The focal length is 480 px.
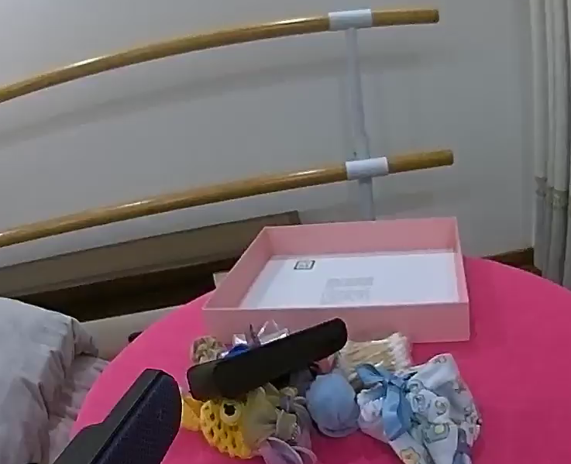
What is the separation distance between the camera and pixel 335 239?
0.692 m

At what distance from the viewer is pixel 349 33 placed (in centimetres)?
135.1

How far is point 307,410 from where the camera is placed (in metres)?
0.363

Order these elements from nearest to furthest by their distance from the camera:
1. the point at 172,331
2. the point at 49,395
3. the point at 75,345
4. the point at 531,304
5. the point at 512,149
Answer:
1. the point at 531,304
2. the point at 172,331
3. the point at 49,395
4. the point at 75,345
5. the point at 512,149

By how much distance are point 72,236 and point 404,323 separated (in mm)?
1658

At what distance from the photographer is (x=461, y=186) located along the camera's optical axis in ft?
6.044

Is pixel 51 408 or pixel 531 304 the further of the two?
pixel 51 408

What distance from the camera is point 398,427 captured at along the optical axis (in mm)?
298

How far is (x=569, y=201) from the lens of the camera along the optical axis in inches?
55.56

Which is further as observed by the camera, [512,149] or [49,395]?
[512,149]

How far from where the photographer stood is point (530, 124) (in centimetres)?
176.2

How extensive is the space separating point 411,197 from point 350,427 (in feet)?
5.190

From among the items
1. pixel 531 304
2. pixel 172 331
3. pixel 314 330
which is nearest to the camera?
pixel 314 330

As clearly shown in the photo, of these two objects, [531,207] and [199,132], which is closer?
[199,132]

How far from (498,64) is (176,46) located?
3.980 ft

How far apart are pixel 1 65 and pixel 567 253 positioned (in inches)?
87.77

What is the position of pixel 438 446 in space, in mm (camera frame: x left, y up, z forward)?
(-99, -147, 291)

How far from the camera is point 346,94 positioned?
168.1 centimetres

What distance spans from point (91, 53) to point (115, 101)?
0.204m

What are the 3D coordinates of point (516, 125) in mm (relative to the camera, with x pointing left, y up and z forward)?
(-929, 448, 1762)

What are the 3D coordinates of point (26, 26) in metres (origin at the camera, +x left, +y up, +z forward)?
(1.005, 0.749, 1.490)

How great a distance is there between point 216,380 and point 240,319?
16.9 centimetres

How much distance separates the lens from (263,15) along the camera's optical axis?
156.3cm
